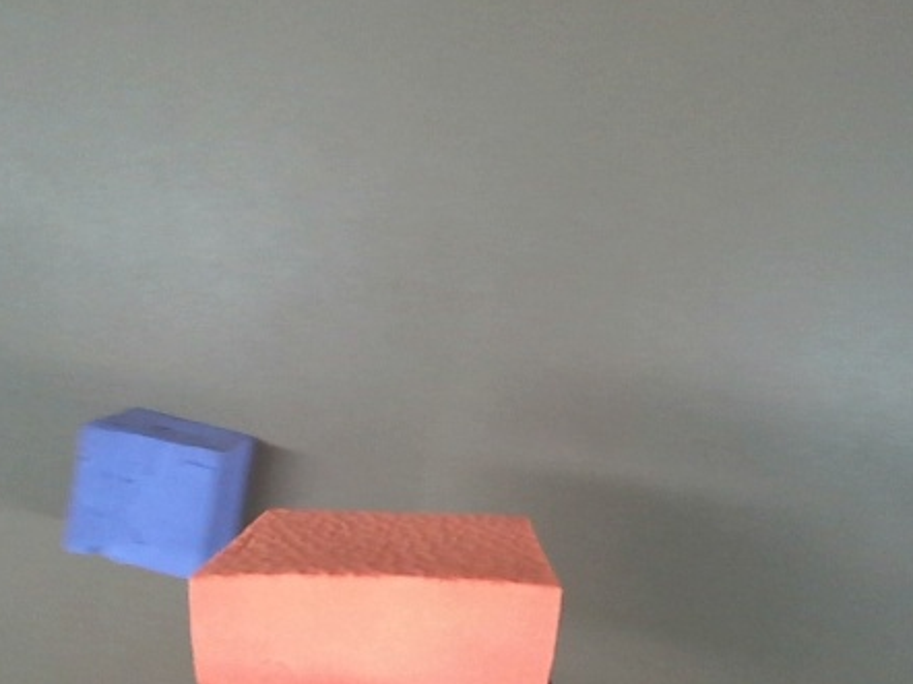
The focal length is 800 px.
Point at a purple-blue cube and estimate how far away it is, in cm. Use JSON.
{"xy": [158, 490], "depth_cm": 34.5}
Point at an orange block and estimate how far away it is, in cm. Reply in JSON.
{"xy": [374, 647], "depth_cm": 12.3}
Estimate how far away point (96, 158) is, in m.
0.385
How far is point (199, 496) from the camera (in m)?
0.345
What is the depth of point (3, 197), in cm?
38.9
